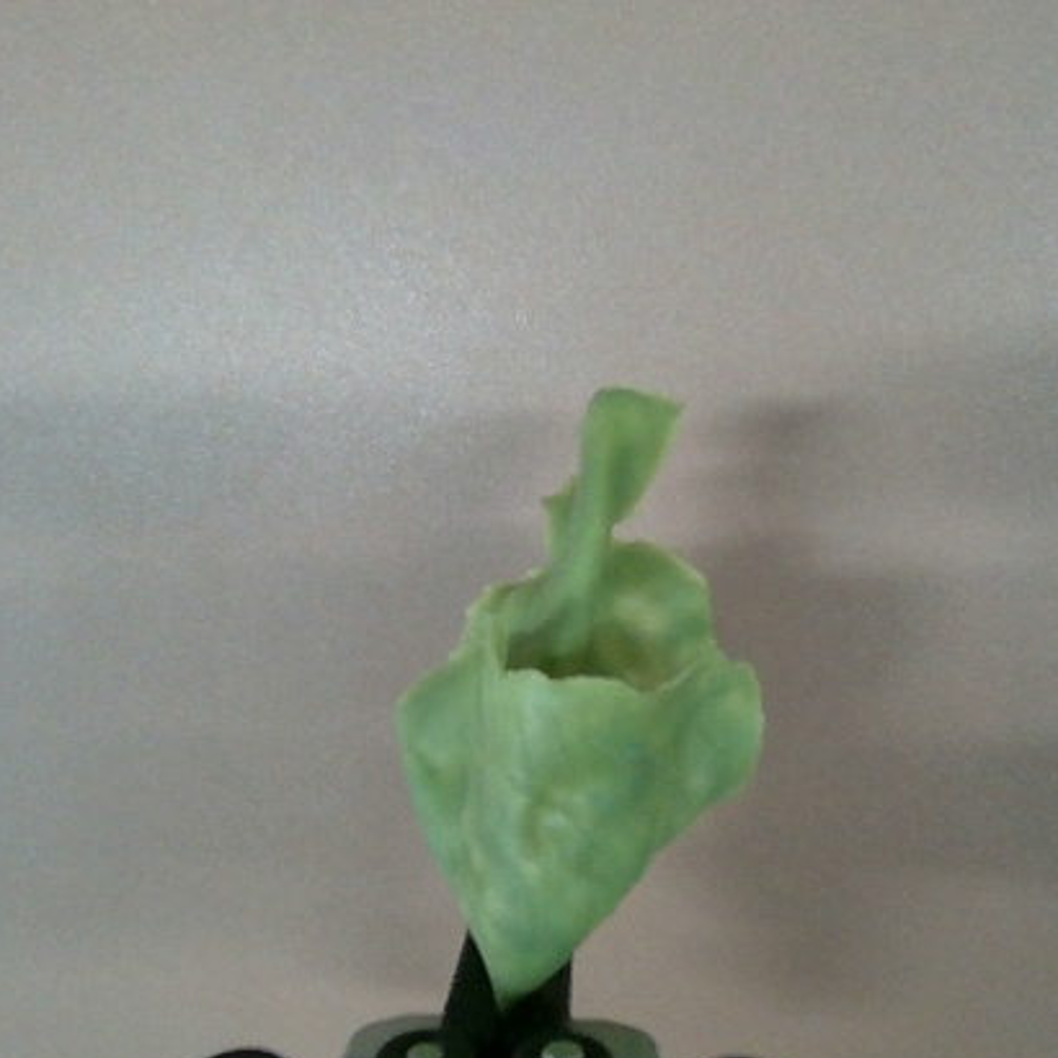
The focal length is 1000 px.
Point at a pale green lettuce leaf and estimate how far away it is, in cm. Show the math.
Pixel: (579, 770)
Edge pixels: (466, 625), (728, 794)
Size in pixels = sqrt((728 - 466)^2 + (794 - 625)^2) = 312 px
Physical size ≈ 4.1 cm
Depth = focal length * physical size / size in pixels = 1000 * 4.1 / 312 = 13.1 cm
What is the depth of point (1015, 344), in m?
0.203
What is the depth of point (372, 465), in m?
0.233
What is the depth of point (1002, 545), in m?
0.213
